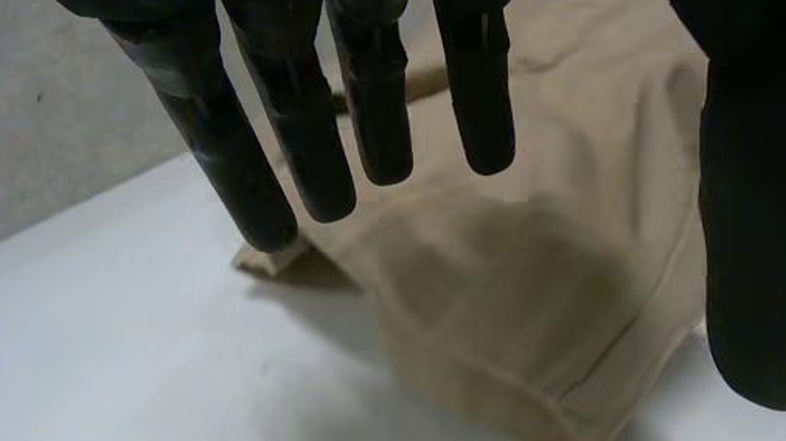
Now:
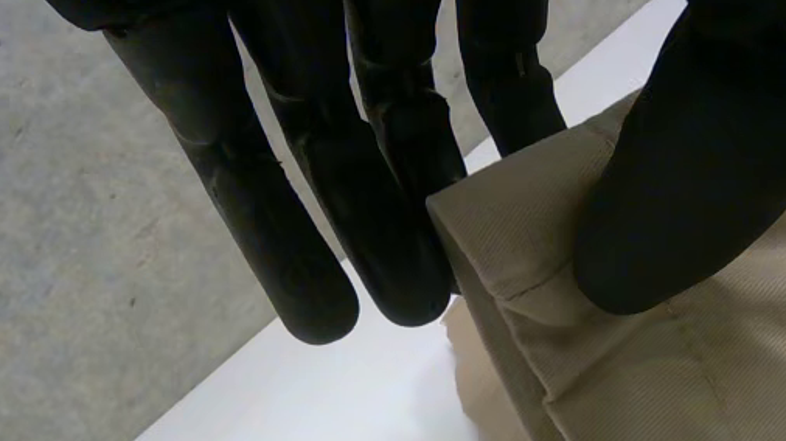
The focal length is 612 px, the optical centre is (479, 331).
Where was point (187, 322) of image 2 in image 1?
[93, 132]
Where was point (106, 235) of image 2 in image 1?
[20, 22]
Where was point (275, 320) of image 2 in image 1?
[182, 154]
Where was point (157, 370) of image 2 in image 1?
[55, 171]
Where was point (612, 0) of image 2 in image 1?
out of view
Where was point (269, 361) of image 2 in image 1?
[164, 187]
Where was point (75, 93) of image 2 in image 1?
out of view
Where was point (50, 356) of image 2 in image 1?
out of view
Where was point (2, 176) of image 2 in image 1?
out of view
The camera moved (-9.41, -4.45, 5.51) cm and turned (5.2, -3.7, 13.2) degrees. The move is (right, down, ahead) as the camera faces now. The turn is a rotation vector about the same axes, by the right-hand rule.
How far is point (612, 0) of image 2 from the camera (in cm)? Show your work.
In image 1: out of view, so can't triangulate
Depth ≈ 77.6 cm
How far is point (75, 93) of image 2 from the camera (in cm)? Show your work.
In image 1: out of view, so can't triangulate
Depth ≈ 50.9 cm
